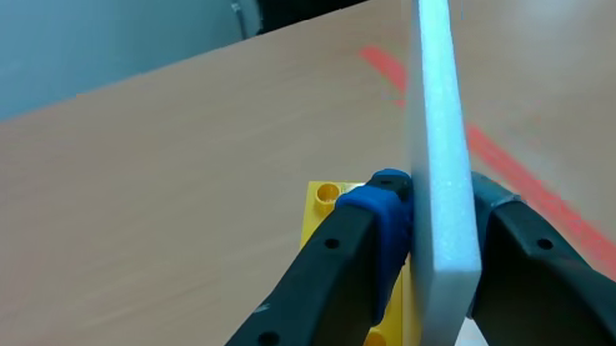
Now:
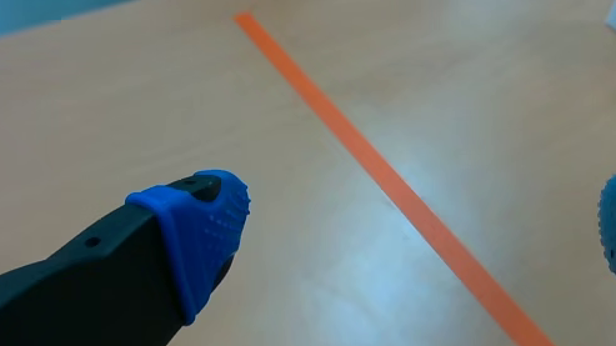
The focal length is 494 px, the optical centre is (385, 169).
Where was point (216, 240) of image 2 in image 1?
on the gripper
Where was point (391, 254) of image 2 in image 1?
out of view
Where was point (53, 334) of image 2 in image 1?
on the gripper
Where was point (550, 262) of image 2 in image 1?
out of view
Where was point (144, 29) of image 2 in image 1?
[258, 69]
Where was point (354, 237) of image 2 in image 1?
out of view
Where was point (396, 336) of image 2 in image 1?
out of view
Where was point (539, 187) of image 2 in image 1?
out of view
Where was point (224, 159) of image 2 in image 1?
hidden
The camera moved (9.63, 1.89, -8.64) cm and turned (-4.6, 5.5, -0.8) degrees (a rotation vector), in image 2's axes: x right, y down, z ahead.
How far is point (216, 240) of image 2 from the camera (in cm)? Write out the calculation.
Same point in image 1: it moves with the camera, so can't triangulate
Depth by eye: about 10.2 cm
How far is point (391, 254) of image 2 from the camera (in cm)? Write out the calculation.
Same point in image 1: out of view, so can't triangulate
Depth by eye: about 34.0 cm
